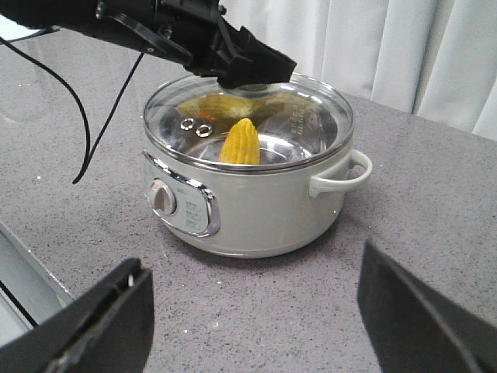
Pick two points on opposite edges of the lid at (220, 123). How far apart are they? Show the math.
Real size ≈ 22.3 cm
Opposite edges: (145, 125), (353, 122)
Apparent size = √((353 − 145)² + (125 − 122)²) = 208 px
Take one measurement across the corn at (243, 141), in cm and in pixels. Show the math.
Real size ≈ 4.2 cm
Opposite edges: (224, 141), (258, 141)
Apparent size = 258 − 224 = 34 px
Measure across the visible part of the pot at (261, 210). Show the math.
Real size ≈ 23.3 cm
Opposite edges: (145, 168), (371, 163)
Apparent size = √((371 − 145)² + (168 − 163)²) = 226 px
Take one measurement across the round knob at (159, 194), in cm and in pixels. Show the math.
Real size ≈ 3.7 cm
Opposite edges: (153, 181), (169, 214)
Apparent size = √((169 − 153)² + (214 − 181)²) = 37 px
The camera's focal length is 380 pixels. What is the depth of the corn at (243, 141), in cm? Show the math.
Depth = focal length × real size / apparent size = 380 × 4.2 / 34 = 46.9 cm
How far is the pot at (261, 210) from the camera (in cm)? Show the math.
Depth = focal length × real size / apparent size = 380 × 23.3 / 226 = 39.2 cm
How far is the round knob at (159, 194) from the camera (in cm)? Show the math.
Depth = focal length × real size / apparent size = 380 × 3.7 / 37 = 38.0 cm
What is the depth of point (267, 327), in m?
0.372
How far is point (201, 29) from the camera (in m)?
0.349
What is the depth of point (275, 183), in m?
0.352
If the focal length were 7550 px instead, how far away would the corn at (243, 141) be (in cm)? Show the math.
Depth = focal length × real size / apparent size = 7550 × 4.2 / 34 = 932.6 cm
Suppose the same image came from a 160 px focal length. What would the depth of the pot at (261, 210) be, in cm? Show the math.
Depth = focal length × real size / apparent size = 160 × 23.3 / 226 = 16.5 cm
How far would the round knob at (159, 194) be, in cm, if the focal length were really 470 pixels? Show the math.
Depth = focal length × real size / apparent size = 470 × 3.7 / 37 = 47.0 cm
